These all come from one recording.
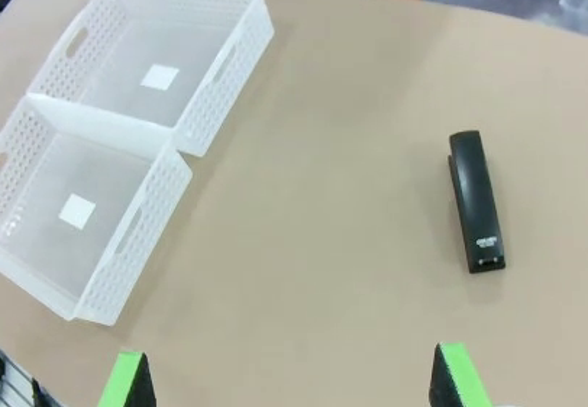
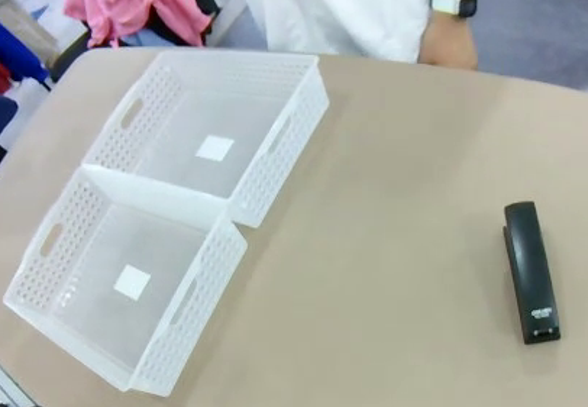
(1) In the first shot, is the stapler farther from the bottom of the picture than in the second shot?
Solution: yes
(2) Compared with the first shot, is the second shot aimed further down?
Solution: no
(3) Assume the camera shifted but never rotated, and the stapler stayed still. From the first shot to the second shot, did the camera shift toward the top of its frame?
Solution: yes
